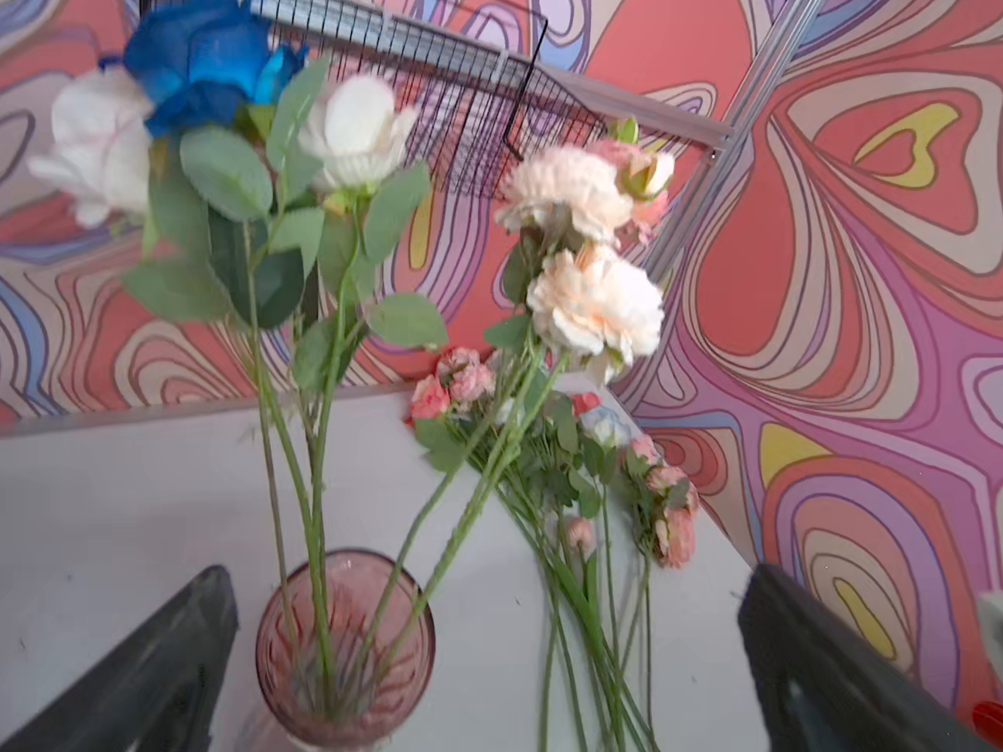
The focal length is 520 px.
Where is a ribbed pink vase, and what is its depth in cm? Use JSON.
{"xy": [377, 705], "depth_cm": 28.7}
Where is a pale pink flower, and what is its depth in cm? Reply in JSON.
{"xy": [429, 398], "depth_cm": 71.5}
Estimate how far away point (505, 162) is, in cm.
69.2
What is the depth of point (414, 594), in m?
0.32
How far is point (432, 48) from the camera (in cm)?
51.8
